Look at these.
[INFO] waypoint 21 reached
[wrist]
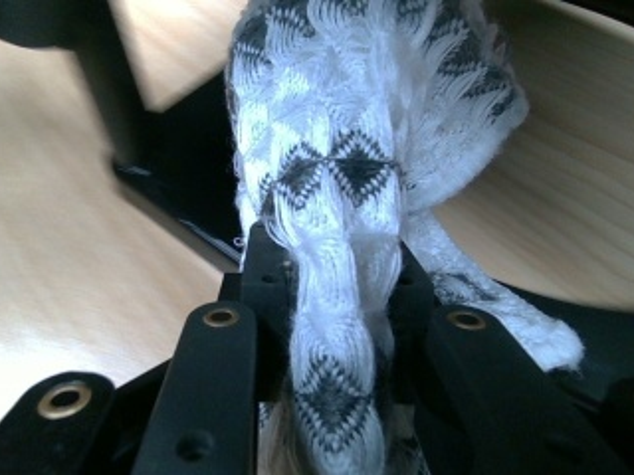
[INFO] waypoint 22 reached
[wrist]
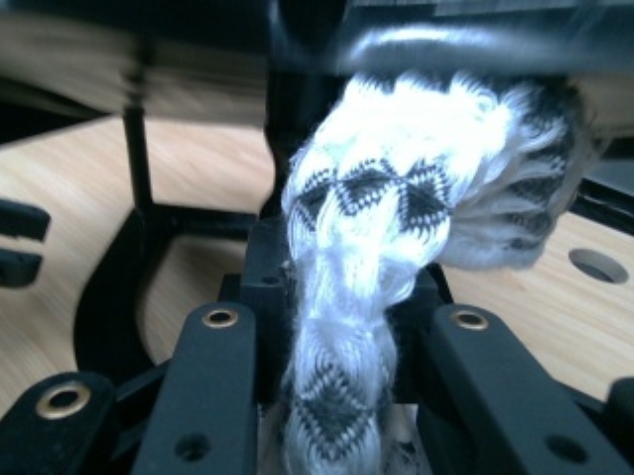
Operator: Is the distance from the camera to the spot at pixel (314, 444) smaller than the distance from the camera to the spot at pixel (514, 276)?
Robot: Yes
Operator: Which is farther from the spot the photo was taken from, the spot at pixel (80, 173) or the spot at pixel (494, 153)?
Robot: The spot at pixel (80, 173)
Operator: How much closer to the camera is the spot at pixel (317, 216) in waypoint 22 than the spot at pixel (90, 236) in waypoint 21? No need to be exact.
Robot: 2 inches
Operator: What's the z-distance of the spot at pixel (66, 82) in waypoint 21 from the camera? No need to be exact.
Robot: About 7 inches
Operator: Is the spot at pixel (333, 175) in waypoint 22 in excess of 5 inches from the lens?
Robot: No
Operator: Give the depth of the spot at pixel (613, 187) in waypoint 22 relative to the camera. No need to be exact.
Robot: About 59 inches
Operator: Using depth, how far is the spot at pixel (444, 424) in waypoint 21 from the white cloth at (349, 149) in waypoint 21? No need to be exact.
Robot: About 2 inches
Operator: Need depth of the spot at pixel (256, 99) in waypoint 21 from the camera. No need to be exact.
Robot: About 3 inches
